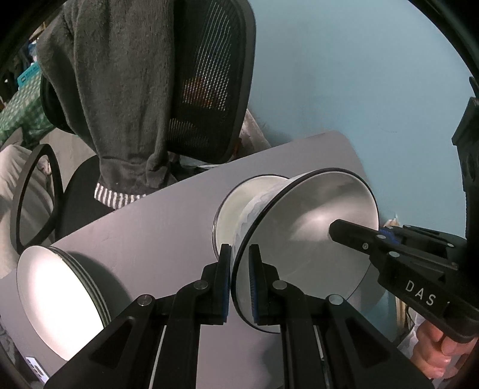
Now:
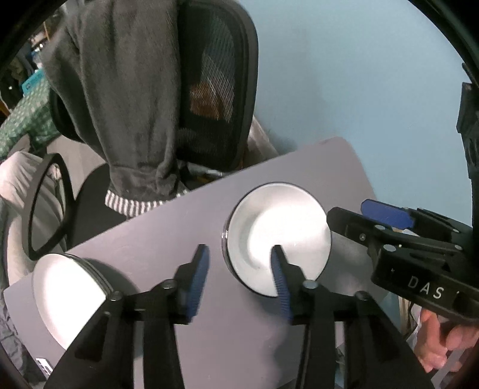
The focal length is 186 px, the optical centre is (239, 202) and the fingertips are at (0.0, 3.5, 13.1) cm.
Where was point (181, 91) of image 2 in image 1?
[175, 78]
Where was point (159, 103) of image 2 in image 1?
[151, 91]
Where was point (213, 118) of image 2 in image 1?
[205, 107]
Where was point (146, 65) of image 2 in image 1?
[139, 51]
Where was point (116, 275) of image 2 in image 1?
[100, 269]
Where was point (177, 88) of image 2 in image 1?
[170, 74]
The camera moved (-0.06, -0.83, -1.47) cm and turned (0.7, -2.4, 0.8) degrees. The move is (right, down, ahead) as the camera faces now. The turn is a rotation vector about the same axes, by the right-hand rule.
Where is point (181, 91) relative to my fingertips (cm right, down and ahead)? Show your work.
Same point in image 1: (175, 78)
Lens distortion: too large to triangulate
Depth by eye ≈ 23.6 cm
Right of the camera ≈ -8.8 cm
Down from the camera ≈ -17.0 cm
From the fingertips = (right, down, depth) - fingertips = (-8.8, -17.0, 23.6) - (0.0, 3.5, 13.1) = (-8.8, -20.5, 10.5) cm
Would closing now pinch that exact spot? no
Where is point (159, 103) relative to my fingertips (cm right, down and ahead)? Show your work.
Same point in image 1: (151, 91)
Lens distortion: too large to triangulate
Depth by eye ≈ 24.4 cm
Right of the camera ≈ -12.7 cm
Down from the camera ≈ -15.6 cm
From the fingertips = (right, down, depth) - fingertips = (-12.7, -15.6, 24.4) - (0.0, 3.5, 13.1) = (-12.7, -19.1, 11.3) cm
Would closing now pinch that exact spot? no
